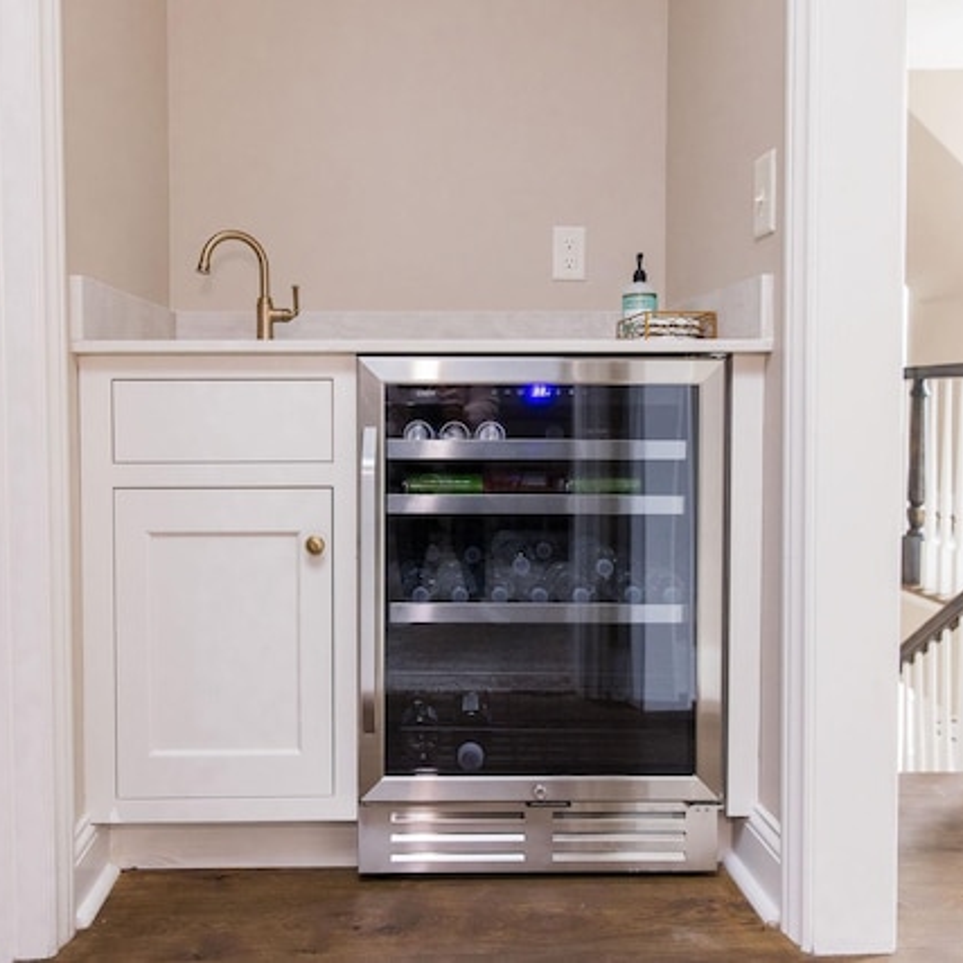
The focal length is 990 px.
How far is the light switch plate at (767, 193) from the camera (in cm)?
161.4
